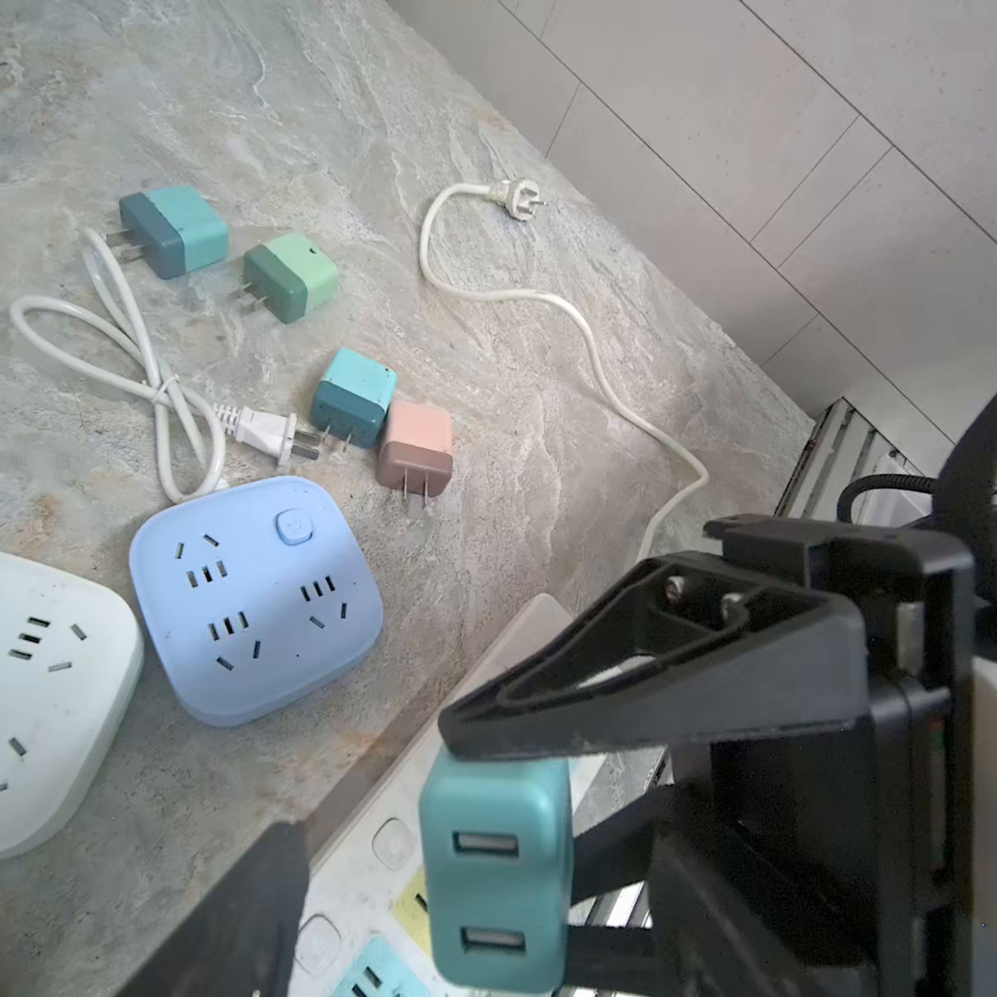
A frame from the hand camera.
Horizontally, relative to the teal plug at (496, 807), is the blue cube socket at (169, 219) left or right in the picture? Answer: Left
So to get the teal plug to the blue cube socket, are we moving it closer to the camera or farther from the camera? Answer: Farther
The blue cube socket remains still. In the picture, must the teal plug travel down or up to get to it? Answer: Up
